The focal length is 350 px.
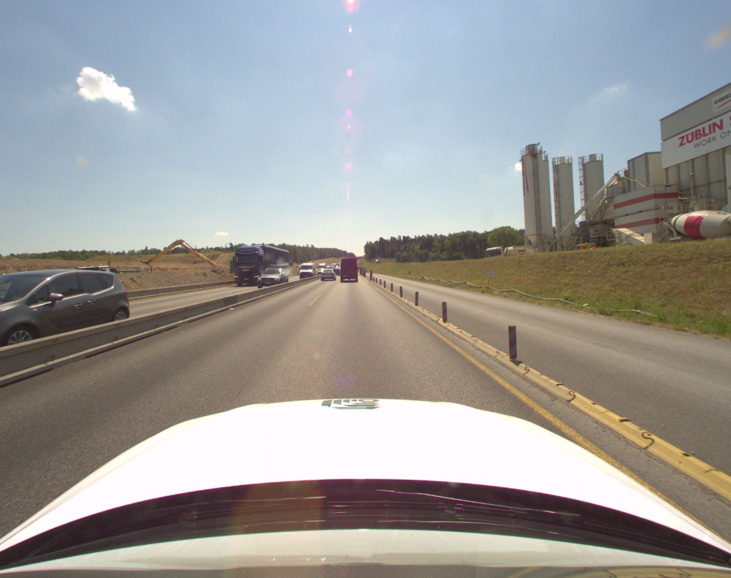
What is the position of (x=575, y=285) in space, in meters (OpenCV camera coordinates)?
(10.90, -0.24, 19.08)

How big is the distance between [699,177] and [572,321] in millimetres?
41416

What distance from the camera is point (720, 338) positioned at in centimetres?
858

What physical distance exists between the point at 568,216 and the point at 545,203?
29.9 feet

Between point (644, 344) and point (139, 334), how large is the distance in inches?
410

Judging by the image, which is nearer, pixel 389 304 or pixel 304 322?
pixel 304 322

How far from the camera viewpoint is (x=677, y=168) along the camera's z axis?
40.0 metres

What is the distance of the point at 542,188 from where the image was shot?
2074 inches

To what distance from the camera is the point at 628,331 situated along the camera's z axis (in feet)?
28.1

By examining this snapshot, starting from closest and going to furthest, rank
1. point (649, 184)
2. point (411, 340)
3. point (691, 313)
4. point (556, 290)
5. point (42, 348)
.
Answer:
point (42, 348)
point (411, 340)
point (691, 313)
point (556, 290)
point (649, 184)

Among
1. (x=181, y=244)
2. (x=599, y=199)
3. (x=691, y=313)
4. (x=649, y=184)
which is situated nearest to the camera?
(x=691, y=313)

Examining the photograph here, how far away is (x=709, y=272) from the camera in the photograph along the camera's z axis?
13.0 m

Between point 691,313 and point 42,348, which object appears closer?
point 42,348

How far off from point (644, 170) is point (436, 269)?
2773 centimetres

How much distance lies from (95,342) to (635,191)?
51438 millimetres

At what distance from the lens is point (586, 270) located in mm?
19687

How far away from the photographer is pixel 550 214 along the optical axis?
56801 mm

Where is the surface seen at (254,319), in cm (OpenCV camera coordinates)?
(-342, 91, 1060)

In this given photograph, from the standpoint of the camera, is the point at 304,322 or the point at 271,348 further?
the point at 304,322

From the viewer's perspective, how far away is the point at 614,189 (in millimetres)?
49882

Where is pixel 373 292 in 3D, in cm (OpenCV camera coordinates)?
(41, 17, 2203)

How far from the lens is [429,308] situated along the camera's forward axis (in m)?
13.2

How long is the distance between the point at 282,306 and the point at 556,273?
16834 mm
